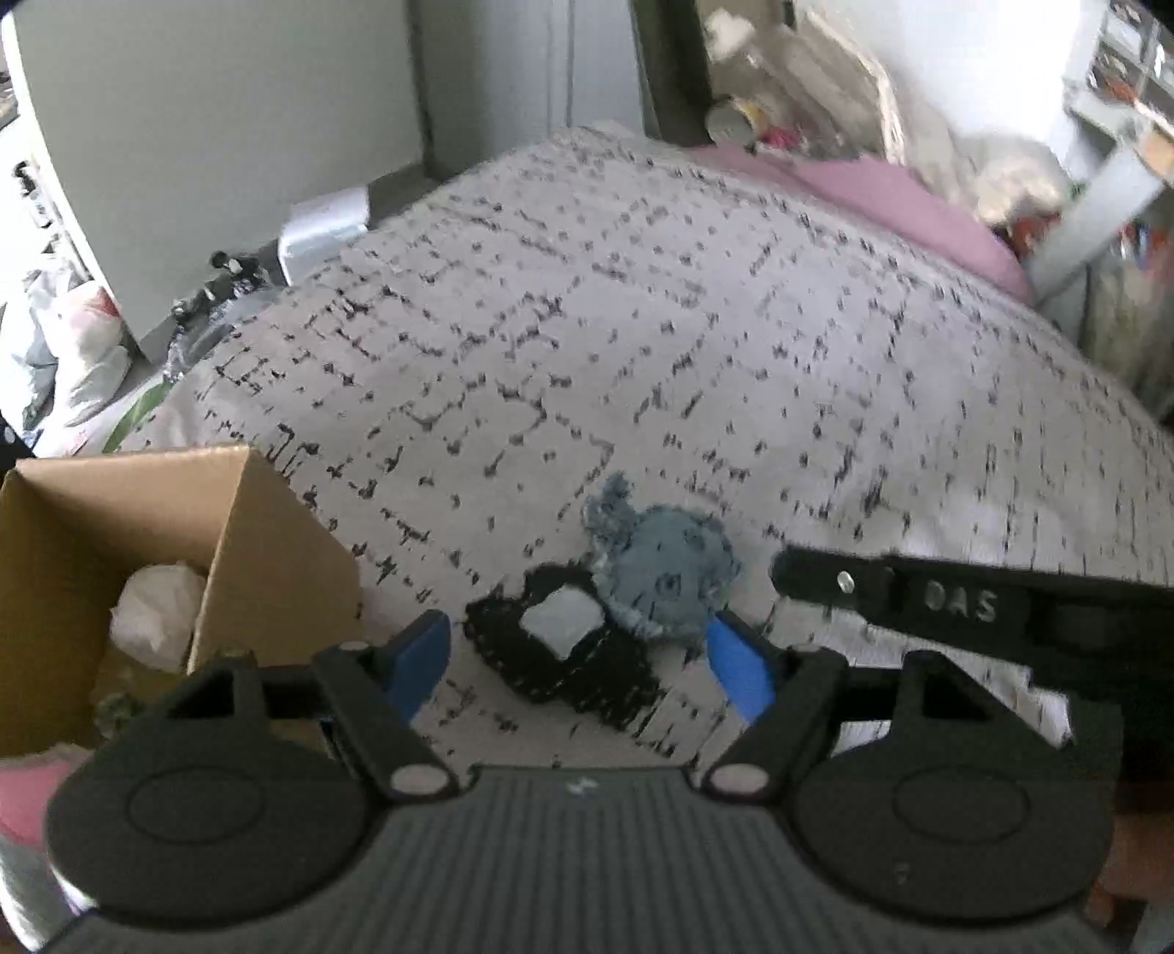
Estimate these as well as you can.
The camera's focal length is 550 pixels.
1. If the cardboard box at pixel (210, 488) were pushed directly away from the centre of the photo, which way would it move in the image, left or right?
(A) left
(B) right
A
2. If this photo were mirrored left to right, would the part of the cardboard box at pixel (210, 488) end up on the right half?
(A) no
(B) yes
B
